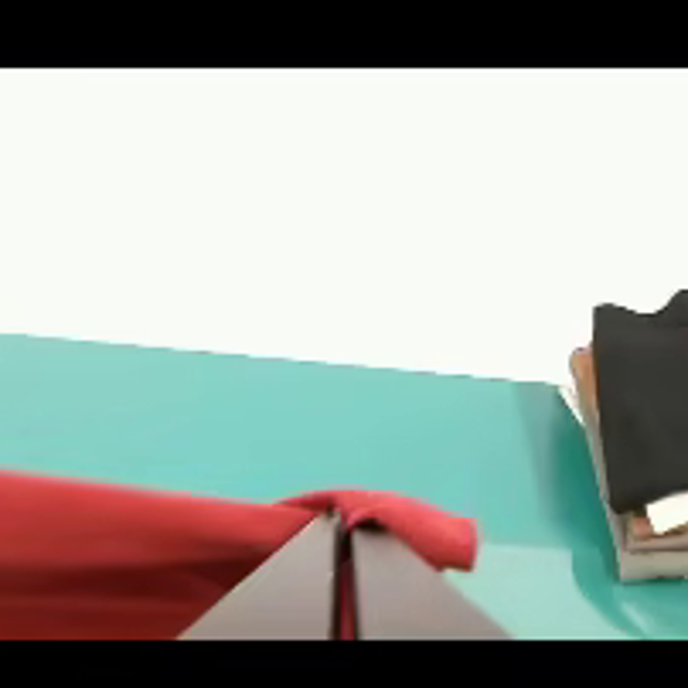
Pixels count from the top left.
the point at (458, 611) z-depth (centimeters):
11.1
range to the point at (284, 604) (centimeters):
11.1
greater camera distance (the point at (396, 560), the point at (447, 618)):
point at (396, 560)
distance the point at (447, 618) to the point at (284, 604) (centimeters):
2.3
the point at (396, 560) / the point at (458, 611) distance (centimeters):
2.2
